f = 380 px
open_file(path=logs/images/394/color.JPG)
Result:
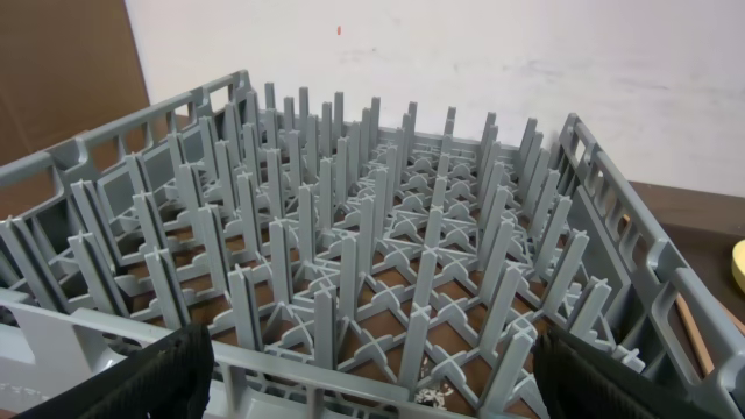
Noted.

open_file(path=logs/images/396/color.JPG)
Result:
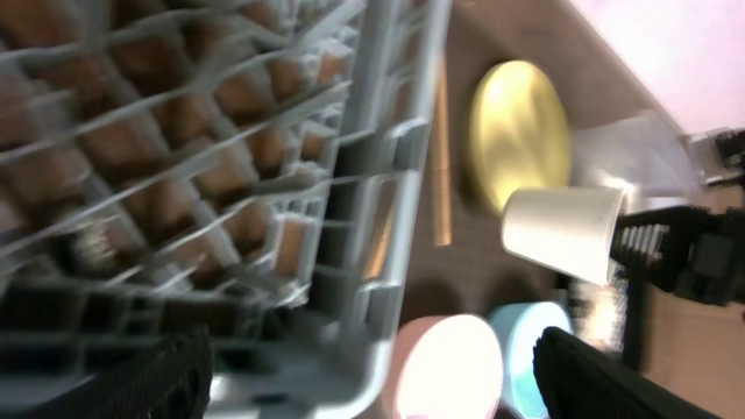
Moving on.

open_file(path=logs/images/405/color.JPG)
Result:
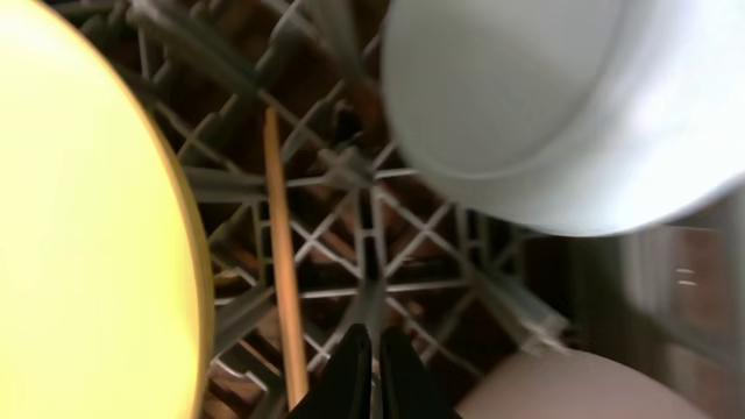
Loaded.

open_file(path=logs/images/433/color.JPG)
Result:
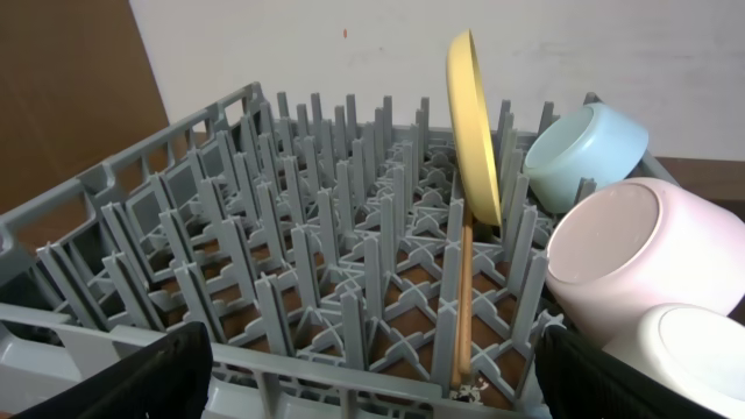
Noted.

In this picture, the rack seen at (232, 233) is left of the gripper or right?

left

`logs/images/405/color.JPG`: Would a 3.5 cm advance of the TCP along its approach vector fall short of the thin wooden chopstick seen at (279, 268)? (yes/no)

yes

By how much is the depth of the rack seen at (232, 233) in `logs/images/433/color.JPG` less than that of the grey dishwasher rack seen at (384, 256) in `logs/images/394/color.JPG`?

9.1 cm

